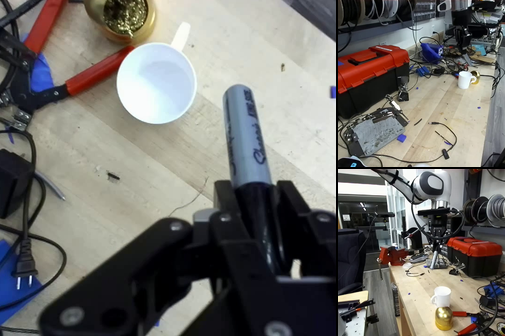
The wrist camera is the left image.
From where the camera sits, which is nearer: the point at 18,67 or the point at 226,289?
the point at 226,289

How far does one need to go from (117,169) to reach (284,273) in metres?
0.30

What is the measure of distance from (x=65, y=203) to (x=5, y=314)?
0.483 feet

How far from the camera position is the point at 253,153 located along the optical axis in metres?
0.17

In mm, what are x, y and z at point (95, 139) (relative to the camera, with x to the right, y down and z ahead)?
(-84, -34, 408)

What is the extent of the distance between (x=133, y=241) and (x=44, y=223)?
34.7cm

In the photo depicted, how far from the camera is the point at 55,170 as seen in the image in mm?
417

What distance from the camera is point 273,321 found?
0.07 m

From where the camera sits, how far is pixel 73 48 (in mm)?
396

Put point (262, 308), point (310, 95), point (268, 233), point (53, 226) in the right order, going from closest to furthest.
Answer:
point (262, 308), point (268, 233), point (310, 95), point (53, 226)

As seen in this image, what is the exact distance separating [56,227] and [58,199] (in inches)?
1.38

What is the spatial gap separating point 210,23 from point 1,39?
0.746 ft

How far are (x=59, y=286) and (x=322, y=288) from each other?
0.40 meters

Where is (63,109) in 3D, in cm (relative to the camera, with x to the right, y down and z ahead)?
(-12.0, -6.8, 40.6)

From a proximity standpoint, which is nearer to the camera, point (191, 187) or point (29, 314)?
point (191, 187)

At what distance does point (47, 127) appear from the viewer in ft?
1.35

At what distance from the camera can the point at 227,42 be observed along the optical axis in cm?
38.1

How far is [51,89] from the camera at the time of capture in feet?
1.30

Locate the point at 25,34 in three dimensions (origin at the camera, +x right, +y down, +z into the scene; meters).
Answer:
(-0.158, -0.148, 0.393)

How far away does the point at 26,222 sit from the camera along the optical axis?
419 mm

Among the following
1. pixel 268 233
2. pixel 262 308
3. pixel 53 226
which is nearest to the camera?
pixel 262 308

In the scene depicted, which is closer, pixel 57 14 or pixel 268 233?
pixel 268 233

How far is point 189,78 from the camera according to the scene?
0.32 meters
